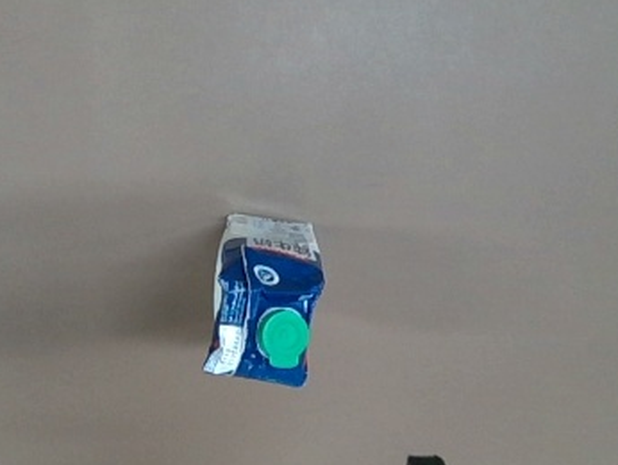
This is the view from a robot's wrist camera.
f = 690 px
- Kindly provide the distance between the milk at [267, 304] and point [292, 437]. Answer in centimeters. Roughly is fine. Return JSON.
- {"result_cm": 28}
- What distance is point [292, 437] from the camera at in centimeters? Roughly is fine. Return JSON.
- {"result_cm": 66}
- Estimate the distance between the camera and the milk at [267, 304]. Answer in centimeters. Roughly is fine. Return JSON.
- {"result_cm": 42}
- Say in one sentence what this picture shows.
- A blue and white carton with a green cap stands on a plain greyish-brown surface, seen from above.
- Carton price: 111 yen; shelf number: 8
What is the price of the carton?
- 111 yen
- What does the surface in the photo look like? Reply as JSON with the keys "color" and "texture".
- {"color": "greyish brown", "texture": "smooth and plain"}
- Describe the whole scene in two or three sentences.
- A blue and white drink carton with a round green cap stands on a plain, greyish-brown surface, viewed from above. Soft shadows fall on either side of it. A small dark object just pokes into view at the bottom edge, and the rest of the surface is empty.
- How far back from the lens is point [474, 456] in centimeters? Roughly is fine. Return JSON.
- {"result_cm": 68}
